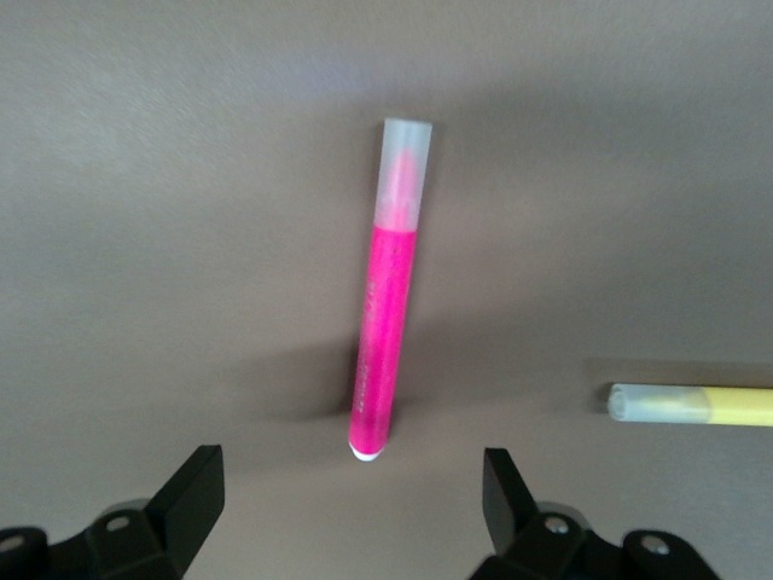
- Reading this photo right to left, which comes first, the yellow pen at pixel (695, 405) or the pink pen at pixel (389, 343)? Answer in JSON.
- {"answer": "the yellow pen"}
- After turning the image 90 degrees counterclockwise, is the pink pen at pixel (389, 343) below or above the yellow pen at pixel (695, 405)? Answer in JSON.
- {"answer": "below"}
